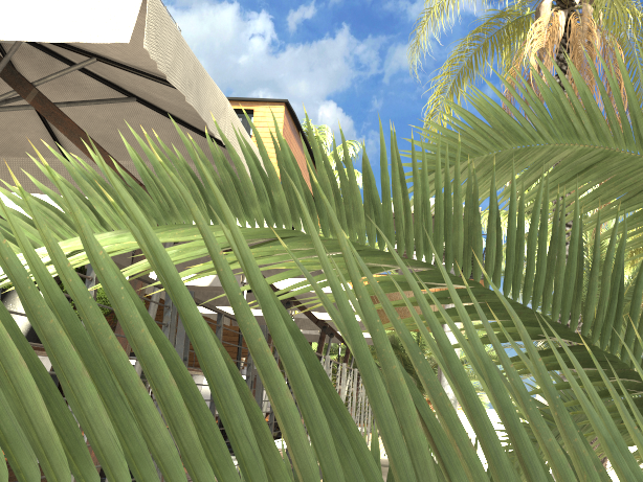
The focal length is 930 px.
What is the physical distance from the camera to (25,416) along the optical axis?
0.57m

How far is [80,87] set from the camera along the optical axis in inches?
188

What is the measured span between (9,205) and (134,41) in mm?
3147

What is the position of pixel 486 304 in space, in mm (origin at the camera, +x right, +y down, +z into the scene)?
(258, 100, 1447)

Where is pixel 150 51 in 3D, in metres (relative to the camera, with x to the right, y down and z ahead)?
(-0.56, -0.62, 3.03)

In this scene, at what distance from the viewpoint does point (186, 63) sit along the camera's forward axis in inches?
135

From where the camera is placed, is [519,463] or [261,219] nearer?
[519,463]

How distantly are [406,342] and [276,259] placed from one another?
0.75m

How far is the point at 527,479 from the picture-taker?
0.69 metres

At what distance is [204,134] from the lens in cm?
503

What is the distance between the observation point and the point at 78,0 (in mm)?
2977

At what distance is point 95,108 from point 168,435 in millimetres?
4540

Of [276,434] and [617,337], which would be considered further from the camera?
[276,434]

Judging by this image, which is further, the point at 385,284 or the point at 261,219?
the point at 261,219

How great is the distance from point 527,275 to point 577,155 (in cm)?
103

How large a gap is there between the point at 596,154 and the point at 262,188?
1.08 metres

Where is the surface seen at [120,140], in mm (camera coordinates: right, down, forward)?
(-1112, -558, 5189)

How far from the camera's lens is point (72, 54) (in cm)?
443

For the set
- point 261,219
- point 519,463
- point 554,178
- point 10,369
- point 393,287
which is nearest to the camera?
point 10,369

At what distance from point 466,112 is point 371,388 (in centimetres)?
225

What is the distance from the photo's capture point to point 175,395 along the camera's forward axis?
2.01 ft

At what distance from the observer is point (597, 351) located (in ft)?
4.51

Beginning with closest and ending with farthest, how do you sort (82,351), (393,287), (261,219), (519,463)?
1. (82,351)
2. (519,463)
3. (393,287)
4. (261,219)
